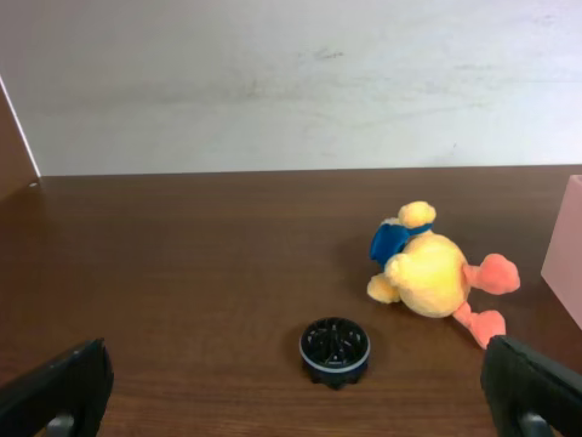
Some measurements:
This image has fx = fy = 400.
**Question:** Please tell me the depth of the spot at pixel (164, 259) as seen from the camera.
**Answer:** 17.4 in

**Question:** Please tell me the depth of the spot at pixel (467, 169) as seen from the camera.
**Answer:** 23.0 in

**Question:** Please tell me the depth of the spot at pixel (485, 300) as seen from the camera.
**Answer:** 13.6 in

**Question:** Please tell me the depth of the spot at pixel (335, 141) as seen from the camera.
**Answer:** 23.7 in

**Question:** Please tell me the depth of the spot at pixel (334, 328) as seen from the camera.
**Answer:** 11.7 in

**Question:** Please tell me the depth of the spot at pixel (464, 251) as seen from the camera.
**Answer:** 16.1 in

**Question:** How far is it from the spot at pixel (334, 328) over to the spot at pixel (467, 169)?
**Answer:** 15.8 in

